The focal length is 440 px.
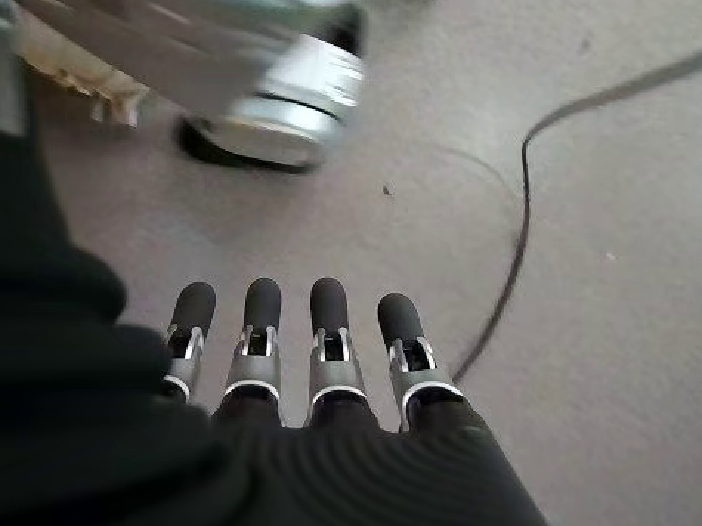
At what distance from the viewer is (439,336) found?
1.931ft

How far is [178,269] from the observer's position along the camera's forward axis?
564mm

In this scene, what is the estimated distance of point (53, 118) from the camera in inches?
19.73

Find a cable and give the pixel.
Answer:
[525, 189]

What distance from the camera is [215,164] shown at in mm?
525

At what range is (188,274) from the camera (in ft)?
1.856

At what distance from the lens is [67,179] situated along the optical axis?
52.9 cm

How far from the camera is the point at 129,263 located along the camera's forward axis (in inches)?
22.15
